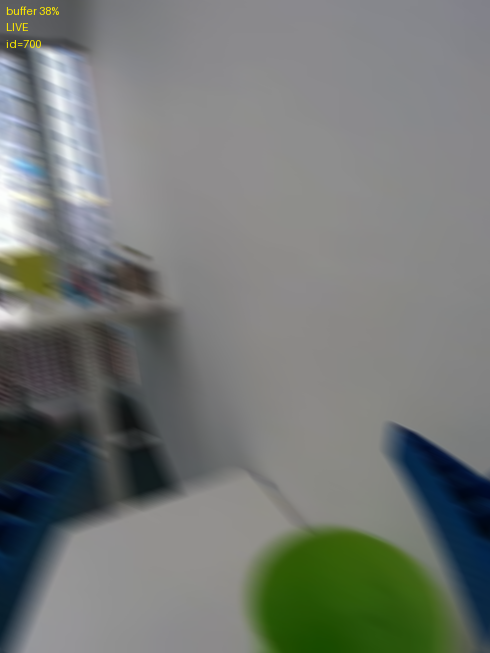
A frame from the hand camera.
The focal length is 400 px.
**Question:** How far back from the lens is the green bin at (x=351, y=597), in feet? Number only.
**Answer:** 1.4

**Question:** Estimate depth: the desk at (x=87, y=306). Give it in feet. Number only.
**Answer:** 4.8

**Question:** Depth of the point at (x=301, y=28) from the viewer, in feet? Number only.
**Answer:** 1.7

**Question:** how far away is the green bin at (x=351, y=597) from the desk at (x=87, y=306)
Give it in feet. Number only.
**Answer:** 4.2

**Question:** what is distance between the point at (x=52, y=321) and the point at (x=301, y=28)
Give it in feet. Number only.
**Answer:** 3.7

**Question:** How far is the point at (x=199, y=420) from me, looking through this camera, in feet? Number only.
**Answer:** 4.4

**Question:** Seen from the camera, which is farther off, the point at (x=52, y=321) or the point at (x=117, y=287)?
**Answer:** point at (x=117, y=287)

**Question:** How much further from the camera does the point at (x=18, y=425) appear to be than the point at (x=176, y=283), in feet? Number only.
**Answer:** 5.5

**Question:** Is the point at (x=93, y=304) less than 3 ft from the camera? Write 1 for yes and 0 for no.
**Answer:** 0

